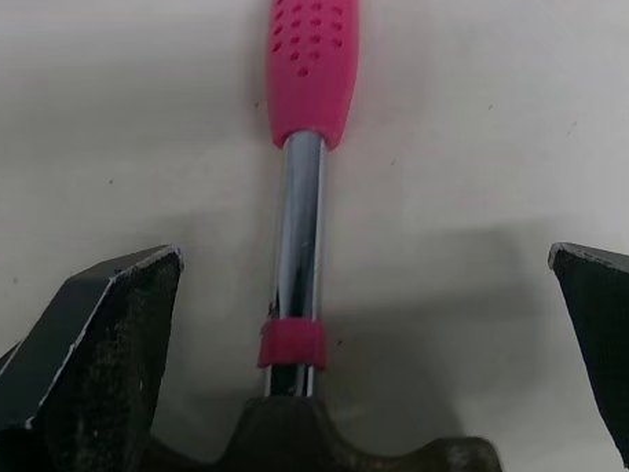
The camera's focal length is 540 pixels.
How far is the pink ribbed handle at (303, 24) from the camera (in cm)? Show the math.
Actual size ≈ 2.0 cm
Opposite edges: (270, 24), (357, 24)
Apparent size = 357 − 270 = 87 px
Depth = focal length × actual size / apparent size = 540 × 2.0 / 87 = 12.4 cm
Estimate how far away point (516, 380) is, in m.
0.100
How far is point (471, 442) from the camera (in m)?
0.087
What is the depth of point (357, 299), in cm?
10.8
